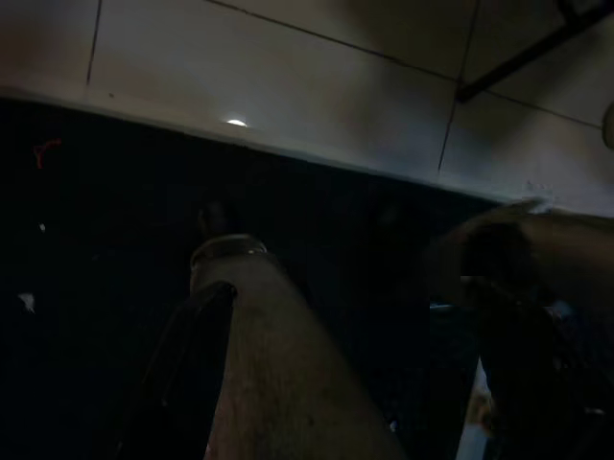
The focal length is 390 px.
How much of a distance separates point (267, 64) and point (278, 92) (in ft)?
0.144

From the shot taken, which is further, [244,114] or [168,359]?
[244,114]

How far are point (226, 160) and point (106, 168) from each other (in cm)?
16.9

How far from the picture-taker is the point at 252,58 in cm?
58.9

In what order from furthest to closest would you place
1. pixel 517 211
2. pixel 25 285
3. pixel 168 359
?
1. pixel 25 285
2. pixel 517 211
3. pixel 168 359

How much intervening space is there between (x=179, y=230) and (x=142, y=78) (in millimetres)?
222

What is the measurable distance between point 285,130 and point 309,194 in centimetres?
10.8

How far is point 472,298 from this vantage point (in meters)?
0.106

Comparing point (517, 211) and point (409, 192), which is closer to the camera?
point (517, 211)

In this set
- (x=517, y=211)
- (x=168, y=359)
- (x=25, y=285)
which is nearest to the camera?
(x=168, y=359)

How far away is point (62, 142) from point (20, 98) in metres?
0.069

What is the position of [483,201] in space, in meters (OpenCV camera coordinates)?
(0.336, -0.054, 0.756)

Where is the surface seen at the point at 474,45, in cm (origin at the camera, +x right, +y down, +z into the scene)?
(29.8, -33.3, 70.2)

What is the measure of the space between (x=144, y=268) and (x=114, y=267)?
4.0cm

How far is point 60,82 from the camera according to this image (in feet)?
1.688

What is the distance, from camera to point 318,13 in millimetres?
606

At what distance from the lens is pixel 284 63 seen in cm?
60.5

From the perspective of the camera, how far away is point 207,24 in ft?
1.837

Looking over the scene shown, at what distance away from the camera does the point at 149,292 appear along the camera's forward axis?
1.928 feet

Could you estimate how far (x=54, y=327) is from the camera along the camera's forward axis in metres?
0.548

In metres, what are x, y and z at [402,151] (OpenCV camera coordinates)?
(0.163, -0.137, 0.689)

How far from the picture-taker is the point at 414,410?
0.752 metres

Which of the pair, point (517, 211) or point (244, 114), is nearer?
point (517, 211)
